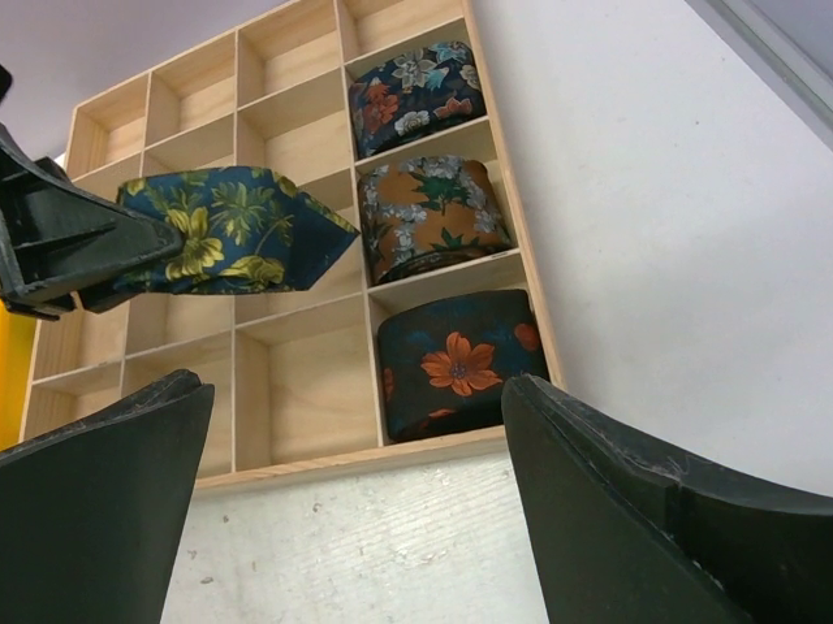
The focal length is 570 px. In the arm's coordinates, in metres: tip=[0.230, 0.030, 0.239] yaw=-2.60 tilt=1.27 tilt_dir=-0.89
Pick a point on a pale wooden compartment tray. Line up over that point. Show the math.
Pale wooden compartment tray: at (240, 103)
Spot straight below the gripper: (511, 467)
Offset right in the image ≈ -0.214 m
Offset up in the image ≈ 0.334 m
Image right, in the arm's axes = (cos(yaw), sin(yaw)) = (cos(-2.60), sin(-2.60)) = (-0.857, -0.516)
Image up, in the arm's axes = (-sin(yaw), cos(yaw)) = (0.516, -0.857)
Move = offset right × image right + offset up × image up = -0.214 × (-0.857, -0.516) + 0.334 × (0.516, -0.857) = (0.356, -0.176) m
New position = tip + move = (0.230, 0.030) + (0.356, -0.176) = (0.586, -0.146) m
Length of the move = √(0.356² + (-0.176)²) = 0.397 m
Lined up before the move (within 0.02 m)? 0.397 ≥ 0.02, so no
